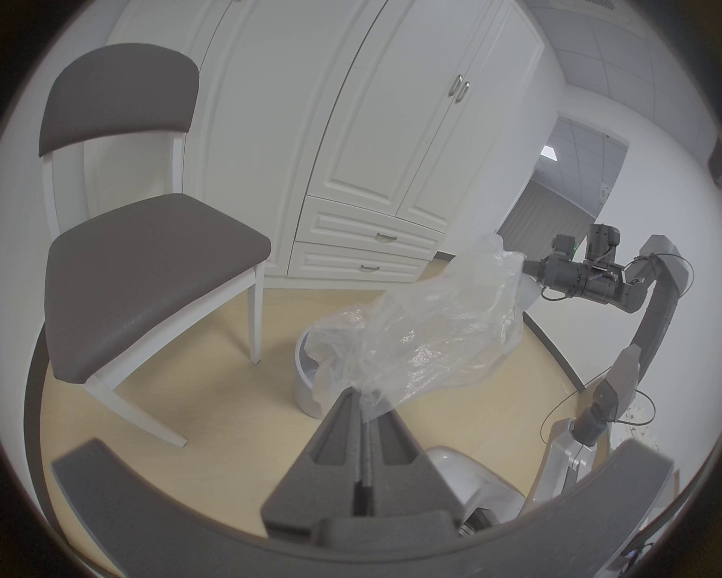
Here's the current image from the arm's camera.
How far does the spot at pixel <395, 216> lie from the point of view of this shot, in cm?
=> 81.8 cm
How far does the spot at pixel <456, 195> lie from the point of view of this shot, in cm?
=> 85.3 cm
How far does the spot at pixel <511, 148> lie from the point of view of this shot, in cm?
=> 135.6 cm
How far does the spot at pixel <282, 258> lie from the point of view of this shot, in cm?
=> 75.1 cm
